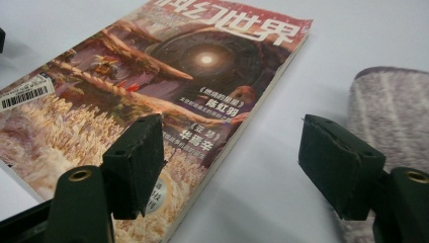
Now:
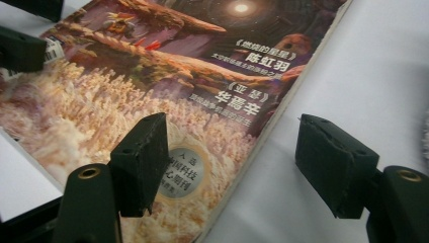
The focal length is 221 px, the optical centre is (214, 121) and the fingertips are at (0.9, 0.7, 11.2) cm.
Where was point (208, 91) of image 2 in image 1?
[175, 129]
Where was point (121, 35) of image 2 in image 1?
[106, 77]
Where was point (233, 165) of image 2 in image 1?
[188, 189]
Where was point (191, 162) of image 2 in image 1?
[158, 187]
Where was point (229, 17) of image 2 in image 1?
[196, 67]
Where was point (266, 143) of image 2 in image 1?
[217, 172]
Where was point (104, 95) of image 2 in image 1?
[89, 129]
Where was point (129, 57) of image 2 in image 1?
[111, 96]
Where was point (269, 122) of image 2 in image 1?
[218, 157]
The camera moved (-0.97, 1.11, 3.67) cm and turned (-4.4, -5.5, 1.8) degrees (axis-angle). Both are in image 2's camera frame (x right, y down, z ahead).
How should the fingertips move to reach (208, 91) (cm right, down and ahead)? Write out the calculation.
In image 1: (175, 129)
Lens distortion: small
Without the rotation = (175, 129) rotated by (4.4, 5.5, -1.8) degrees = (197, 113)
Parallax in y = 113 - 91 = 22 px
Pixels from centre = 113 - 121 = -8 px
Depth = (focal length * move down - pixels from centre * move ahead) / parallax = (221 * 1.11 - (-8) * 3.67) / 22 = (245.31 - (-29.36)) / 22 = 274.67 / 22 = 12.5 cm
Right of the camera = (x - centre x) * depth / focal length = (208 - 214) * 12.5 / 221 = -0.3 cm
Down from the camera = (y - centre y) * depth / focal length = (91 - 121) * 12.5 / 221 = -1.7 cm
Offset = (right, down, depth) - fingertips = (-0.3, -1.7, 12.5) - (0.9, 0.7, 11.2) = (-1.2, -2.4, 1.3) cm
Would the fingertips close on that exact spot? no
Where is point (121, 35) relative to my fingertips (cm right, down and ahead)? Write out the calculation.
In image 1: (106, 77)
Lens distortion: small
Without the rotation = (106, 77) rotated by (4.4, 5.5, -1.8) degrees = (128, 64)
Parallax in y = 64 - 35 = 29 px
Pixels from centre = 64 - 121 = -57 px
Depth = (focal length * move down - pixels from centre * move ahead) / parallax = (221 * 1.11 - (-57) * 3.67) / 29 = (245.31 - (-209.19)) / 29 = 454.5 / 29 = 15.7 cm
Right of the camera = (x - centre x) * depth / focal length = (121 - 214) * 15.7 / 221 = -6.6 cm
Down from the camera = (y - centre y) * depth / focal length = (35 - 121) * 15.7 / 221 = -6.1 cm
Offset = (right, down, depth) - fingertips = (-6.6, -6.1, 15.7) - (0.9, 0.7, 11.2) = (-7.5, -6.8, 4.5) cm
Would the fingertips close on that exact spot? no
